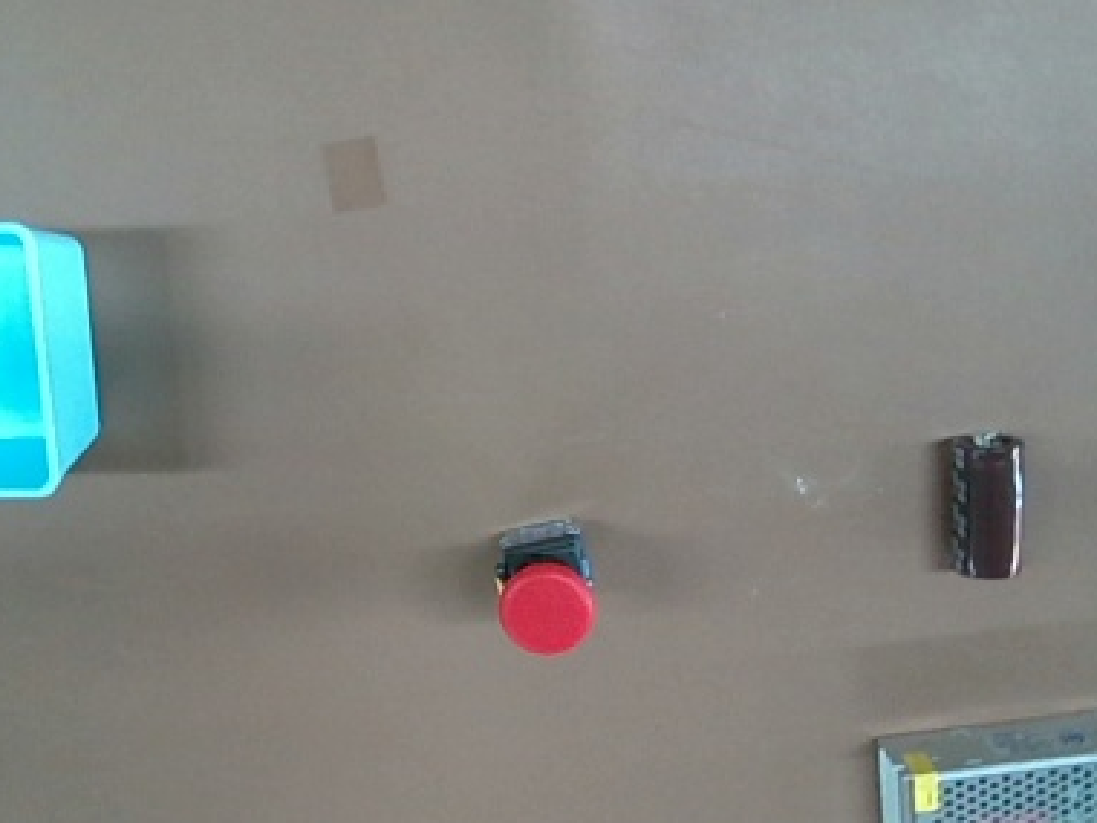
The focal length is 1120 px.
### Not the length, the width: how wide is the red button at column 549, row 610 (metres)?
0.037 metres

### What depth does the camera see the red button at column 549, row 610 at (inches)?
17.8 inches

